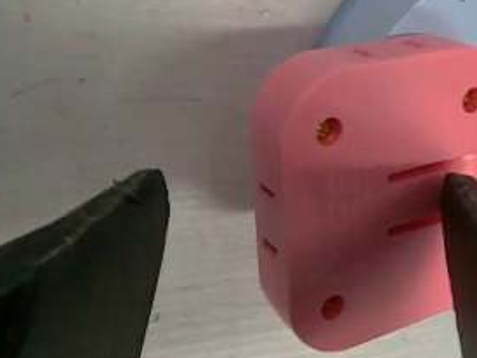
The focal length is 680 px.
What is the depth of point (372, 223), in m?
0.14
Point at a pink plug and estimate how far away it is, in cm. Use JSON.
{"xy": [361, 127], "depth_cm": 13.5}
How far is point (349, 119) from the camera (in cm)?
13.3
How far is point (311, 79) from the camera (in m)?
0.13
